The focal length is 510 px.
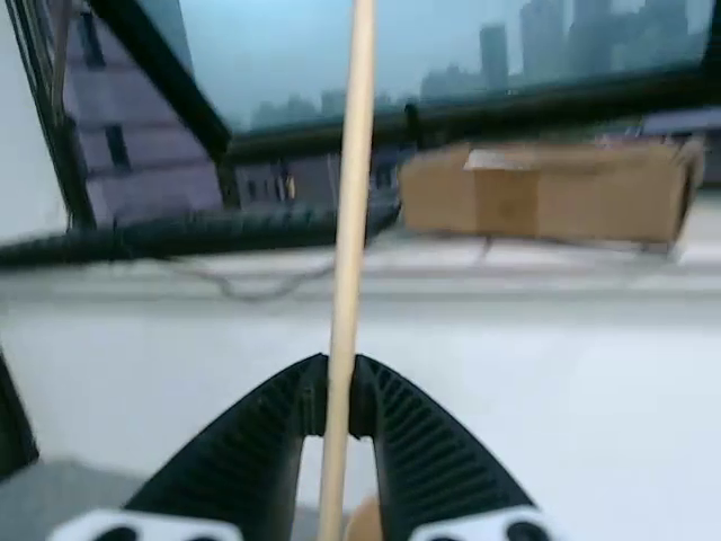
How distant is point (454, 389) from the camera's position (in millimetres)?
403

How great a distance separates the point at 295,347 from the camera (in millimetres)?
448

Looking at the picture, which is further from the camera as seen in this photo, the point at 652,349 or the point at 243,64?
the point at 243,64

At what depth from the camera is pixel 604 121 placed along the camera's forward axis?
2.221ft

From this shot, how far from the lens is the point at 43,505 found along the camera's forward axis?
1.879 feet

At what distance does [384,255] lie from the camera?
1.219 feet

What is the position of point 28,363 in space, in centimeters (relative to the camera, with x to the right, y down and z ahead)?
(-40.8, 10.9, 60.2)

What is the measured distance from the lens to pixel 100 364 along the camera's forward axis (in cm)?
55.4

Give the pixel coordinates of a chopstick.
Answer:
[352,169]

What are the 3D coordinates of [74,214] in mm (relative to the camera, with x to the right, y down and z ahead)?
(-396, -75, 677)

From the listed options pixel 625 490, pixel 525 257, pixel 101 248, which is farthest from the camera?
pixel 101 248

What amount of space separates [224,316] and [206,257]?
0.202 feet

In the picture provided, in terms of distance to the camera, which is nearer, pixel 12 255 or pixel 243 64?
pixel 12 255

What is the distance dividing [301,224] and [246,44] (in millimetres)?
542

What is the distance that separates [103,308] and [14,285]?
10.0cm

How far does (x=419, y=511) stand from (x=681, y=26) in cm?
72.7

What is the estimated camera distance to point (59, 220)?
66.7 cm

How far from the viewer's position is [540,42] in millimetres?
676
